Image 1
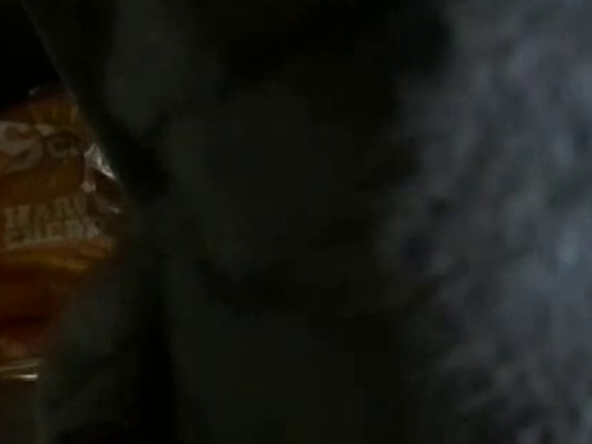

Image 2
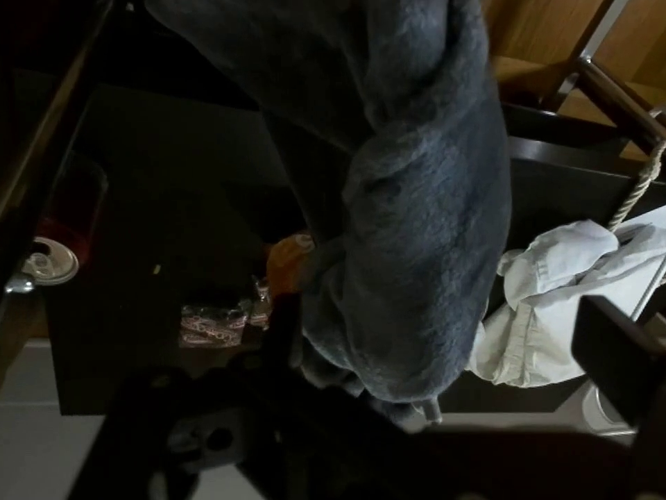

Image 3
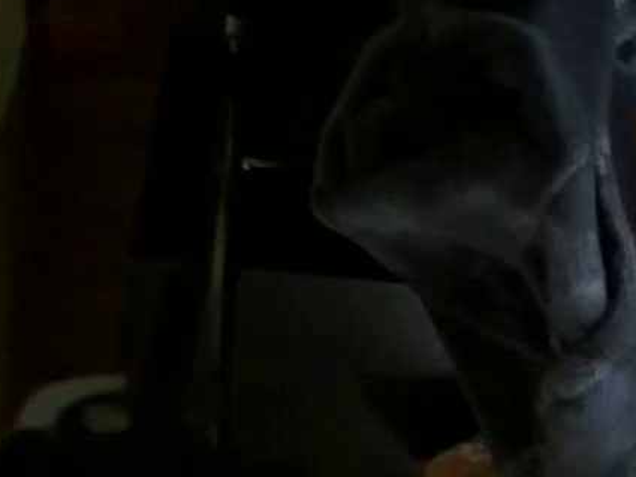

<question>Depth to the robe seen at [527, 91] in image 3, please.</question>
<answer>Approximately 469 mm.</answer>
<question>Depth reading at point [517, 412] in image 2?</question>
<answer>Approximately 985 mm.</answer>
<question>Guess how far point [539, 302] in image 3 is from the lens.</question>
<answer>Approximately 511 mm.</answer>
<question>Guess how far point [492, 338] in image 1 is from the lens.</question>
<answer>Approximately 88 mm.</answer>
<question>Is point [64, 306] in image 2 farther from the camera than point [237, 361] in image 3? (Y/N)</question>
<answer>N.</answer>
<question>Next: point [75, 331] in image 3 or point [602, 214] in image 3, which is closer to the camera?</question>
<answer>Point [602, 214] in image 3.</answer>
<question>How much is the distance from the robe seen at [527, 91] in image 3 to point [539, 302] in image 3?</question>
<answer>Approximately 102 mm.</answer>
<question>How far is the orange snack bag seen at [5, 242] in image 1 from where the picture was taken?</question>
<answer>Approximately 405 mm.</answer>
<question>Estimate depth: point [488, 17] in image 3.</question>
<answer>Approximately 510 mm.</answer>
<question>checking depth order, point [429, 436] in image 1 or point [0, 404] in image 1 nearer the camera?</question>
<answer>Point [429, 436] in image 1.</answer>
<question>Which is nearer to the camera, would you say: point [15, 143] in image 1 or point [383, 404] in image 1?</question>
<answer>Point [383, 404] in image 1.</answer>
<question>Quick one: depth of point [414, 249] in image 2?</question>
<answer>Approximately 184 mm.</answer>
